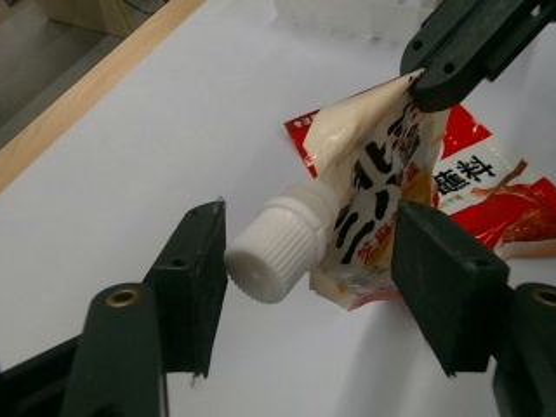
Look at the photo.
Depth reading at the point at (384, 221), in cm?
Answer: 13.7
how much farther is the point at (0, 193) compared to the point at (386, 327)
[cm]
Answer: 11.8
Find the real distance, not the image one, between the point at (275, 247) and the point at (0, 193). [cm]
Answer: 39.9
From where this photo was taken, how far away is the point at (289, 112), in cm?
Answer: 38.6
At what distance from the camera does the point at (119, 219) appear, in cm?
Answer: 34.1
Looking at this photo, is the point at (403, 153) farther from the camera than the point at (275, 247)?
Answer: yes
